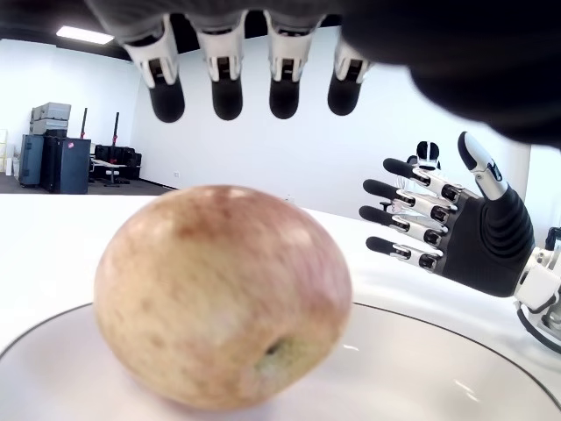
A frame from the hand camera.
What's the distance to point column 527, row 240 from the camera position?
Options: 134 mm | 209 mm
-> 209 mm
